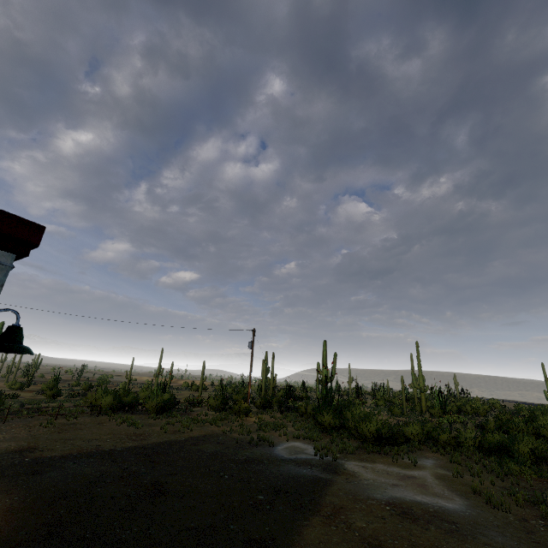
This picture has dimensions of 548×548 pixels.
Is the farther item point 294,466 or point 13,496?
point 294,466

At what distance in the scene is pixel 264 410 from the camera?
27609 millimetres

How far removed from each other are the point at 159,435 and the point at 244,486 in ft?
29.9

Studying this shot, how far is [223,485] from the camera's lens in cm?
926

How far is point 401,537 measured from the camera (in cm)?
693

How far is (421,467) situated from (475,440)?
7.95m

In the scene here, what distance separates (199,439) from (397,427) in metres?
12.7

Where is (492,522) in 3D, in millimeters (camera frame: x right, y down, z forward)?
(6431, 7312, 8055)

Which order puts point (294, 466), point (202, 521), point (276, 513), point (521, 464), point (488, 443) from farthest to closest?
point (488, 443), point (521, 464), point (294, 466), point (276, 513), point (202, 521)

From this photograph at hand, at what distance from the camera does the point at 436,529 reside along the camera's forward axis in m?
7.36

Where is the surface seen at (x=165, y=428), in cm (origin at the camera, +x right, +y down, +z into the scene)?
(-665, 948, 1681)

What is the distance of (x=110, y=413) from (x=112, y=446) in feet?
32.3

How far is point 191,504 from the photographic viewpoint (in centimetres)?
771

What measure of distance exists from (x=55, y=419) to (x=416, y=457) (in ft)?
71.3

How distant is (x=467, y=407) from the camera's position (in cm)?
4106

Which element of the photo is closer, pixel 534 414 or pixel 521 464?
pixel 521 464

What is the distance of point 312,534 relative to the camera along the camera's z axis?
678 centimetres

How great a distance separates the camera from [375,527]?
7.30m

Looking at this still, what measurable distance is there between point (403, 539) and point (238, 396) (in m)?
24.3

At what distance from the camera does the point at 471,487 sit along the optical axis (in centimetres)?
1062

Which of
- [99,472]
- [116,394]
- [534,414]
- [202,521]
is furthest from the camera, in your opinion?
[534,414]

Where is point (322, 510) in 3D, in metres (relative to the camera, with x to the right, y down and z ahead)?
(1.43, 7.00, 8.10)

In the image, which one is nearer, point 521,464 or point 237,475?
point 237,475
